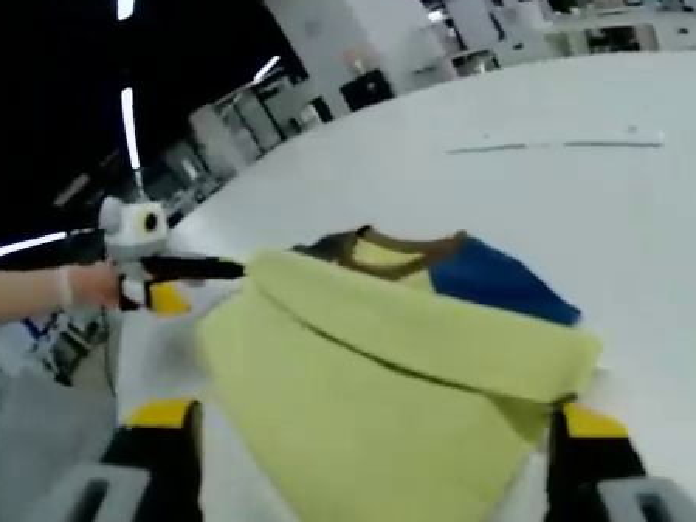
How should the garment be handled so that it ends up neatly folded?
Grip it gently by its edges and smooth out any wrinkles as you fold.
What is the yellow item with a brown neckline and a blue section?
It is a shirt or similar top.
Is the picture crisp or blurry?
Rather blurry
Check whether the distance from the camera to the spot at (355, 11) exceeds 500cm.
nope
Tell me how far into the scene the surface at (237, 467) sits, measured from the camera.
Close to 17.4cm.
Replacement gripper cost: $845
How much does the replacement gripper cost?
$845
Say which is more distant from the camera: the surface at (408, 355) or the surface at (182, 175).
That's the surface at (182, 175).
